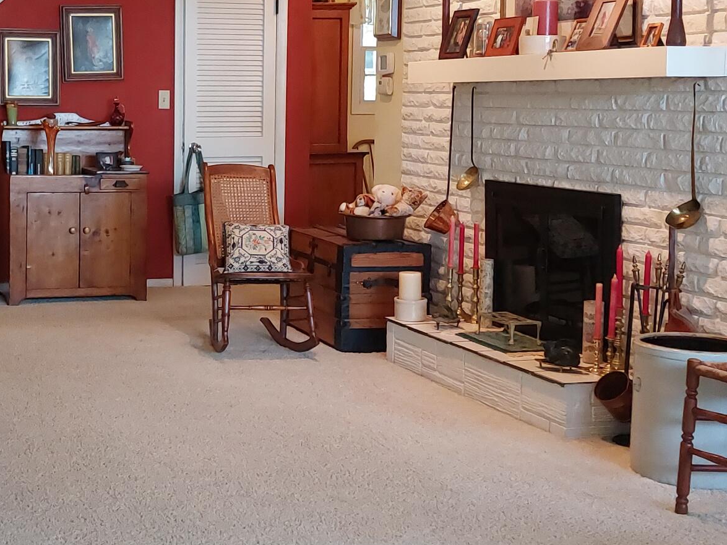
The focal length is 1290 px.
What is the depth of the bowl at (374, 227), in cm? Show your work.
Edges: (345, 227), (404, 228)
True size ≈ 29.4 cm
Apparent size = √((404 - 345)² + (228 - 227)²) = 59 px
Depth = focal length × true size / apparent size = 1290 × 29.4 / 59 = 642.8 cm
